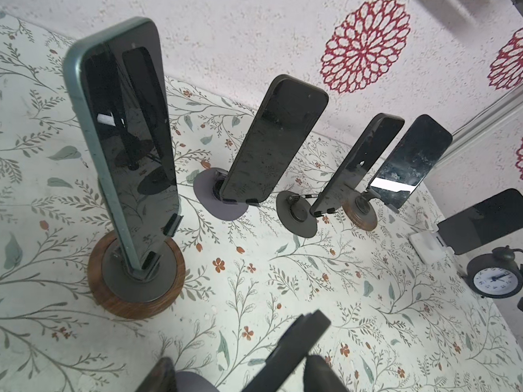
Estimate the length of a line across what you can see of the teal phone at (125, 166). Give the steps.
Real size ≈ 14.2 cm
Opposite edges: (108, 28), (138, 272)
Size in the image = sqrt((138 - 108)^2 + (272 - 28)^2) = 246 px
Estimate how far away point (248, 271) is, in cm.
33.7
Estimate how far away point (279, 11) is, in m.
0.443
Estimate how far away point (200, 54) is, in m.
0.475
